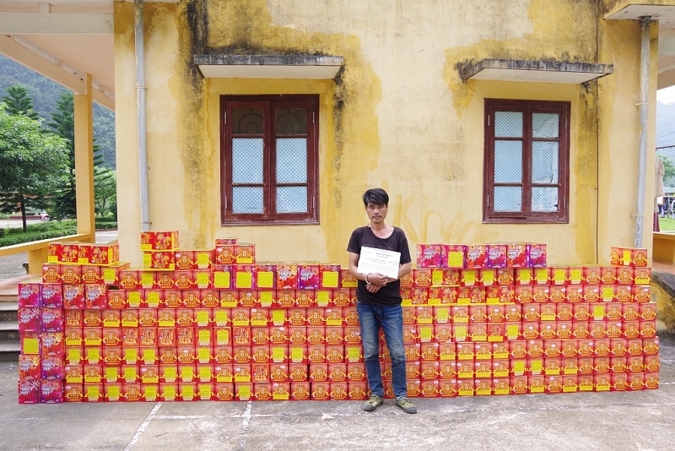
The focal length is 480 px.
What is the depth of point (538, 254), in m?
4.512
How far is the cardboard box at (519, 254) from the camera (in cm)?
449.6
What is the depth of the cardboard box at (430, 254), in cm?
446.5
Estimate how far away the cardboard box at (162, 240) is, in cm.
435.9
